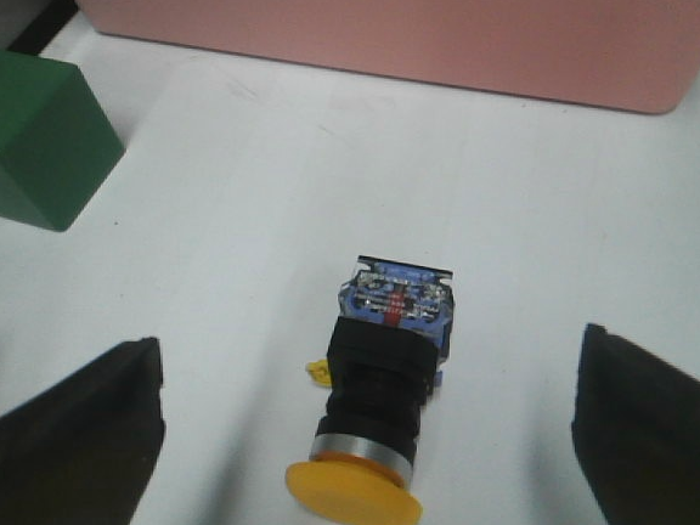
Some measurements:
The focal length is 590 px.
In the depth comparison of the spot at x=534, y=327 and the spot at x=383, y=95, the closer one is the spot at x=534, y=327.
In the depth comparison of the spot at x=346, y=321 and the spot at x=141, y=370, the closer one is the spot at x=141, y=370.
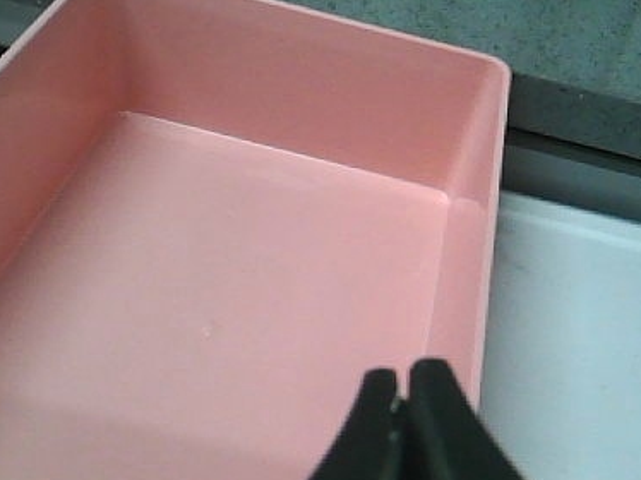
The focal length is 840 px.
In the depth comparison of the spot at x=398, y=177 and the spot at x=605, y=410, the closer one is the spot at x=605, y=410.
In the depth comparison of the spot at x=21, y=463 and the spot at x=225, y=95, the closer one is the spot at x=21, y=463.
